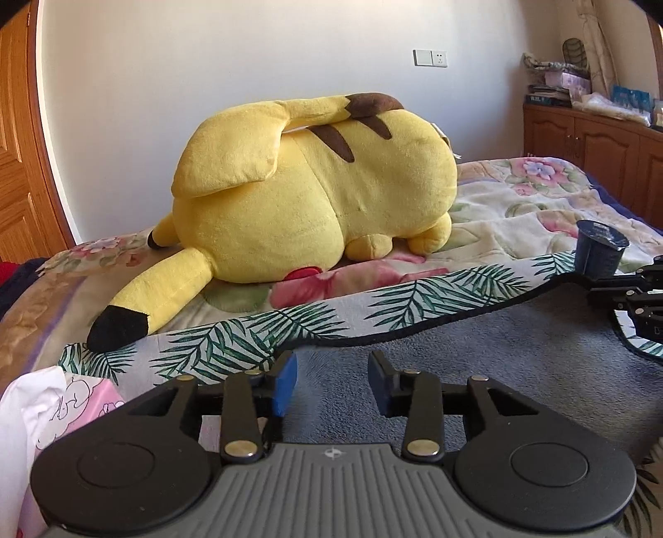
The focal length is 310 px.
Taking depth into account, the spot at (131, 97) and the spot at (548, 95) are 1.968 metres apart.
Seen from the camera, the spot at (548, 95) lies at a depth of 1.039 metres.
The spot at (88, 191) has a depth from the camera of 1.103 metres.
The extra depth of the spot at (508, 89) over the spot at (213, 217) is 0.868 metres.
